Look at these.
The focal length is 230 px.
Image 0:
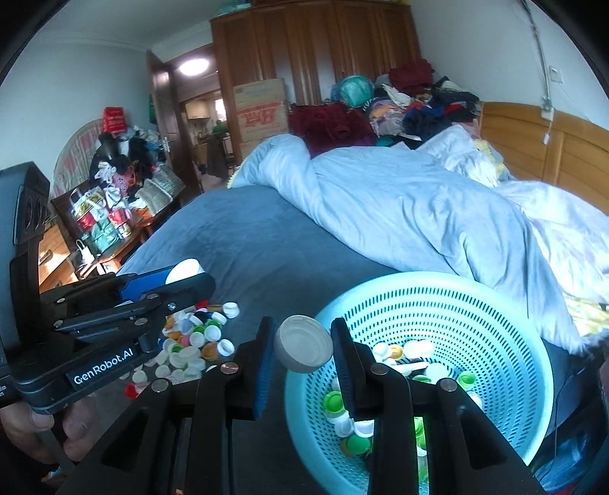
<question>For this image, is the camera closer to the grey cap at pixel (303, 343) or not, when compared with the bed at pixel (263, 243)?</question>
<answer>Yes.</answer>
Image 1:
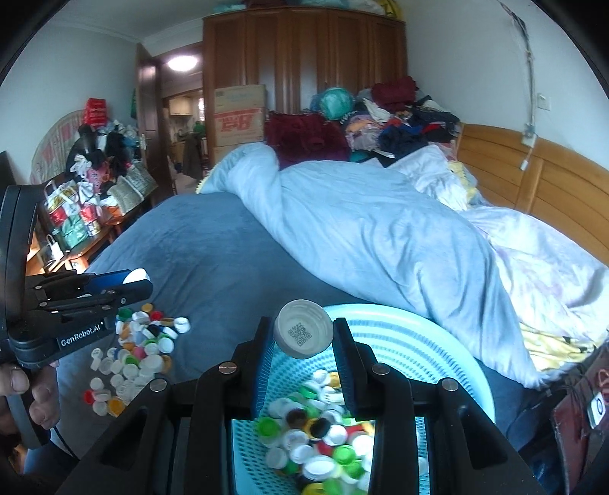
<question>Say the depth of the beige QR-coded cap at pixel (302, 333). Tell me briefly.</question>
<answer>4.4 inches.</answer>
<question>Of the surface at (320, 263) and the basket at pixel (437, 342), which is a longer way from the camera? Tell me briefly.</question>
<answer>the surface at (320, 263)</answer>
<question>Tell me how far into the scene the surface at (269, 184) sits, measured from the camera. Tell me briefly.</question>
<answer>About 35.6 inches from the camera.</answer>
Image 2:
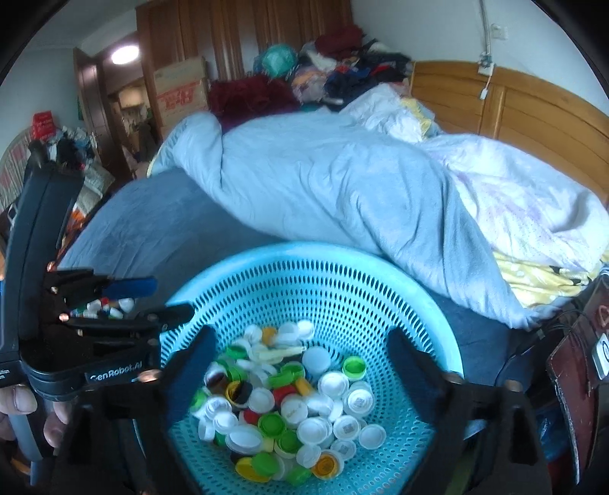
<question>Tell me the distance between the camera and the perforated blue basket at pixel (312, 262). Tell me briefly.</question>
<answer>It's 13.1 inches away.</answer>
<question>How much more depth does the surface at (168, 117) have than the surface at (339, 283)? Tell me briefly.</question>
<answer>I'd say 37.8 inches.</answer>
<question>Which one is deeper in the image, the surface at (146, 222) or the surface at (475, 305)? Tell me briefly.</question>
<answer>Farther: the surface at (146, 222)</answer>
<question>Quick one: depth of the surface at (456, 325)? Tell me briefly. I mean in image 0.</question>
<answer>Its depth is about 12.8 inches.</answer>
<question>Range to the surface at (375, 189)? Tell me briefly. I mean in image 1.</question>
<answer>About 38.9 inches from the camera.</answer>
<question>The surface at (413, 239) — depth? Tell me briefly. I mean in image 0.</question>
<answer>Somewhere near 21.7 inches.</answer>
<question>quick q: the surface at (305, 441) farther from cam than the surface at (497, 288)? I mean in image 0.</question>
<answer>No.</answer>
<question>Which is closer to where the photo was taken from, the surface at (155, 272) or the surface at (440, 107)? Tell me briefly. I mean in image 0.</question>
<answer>The surface at (155, 272) sits closer.</answer>
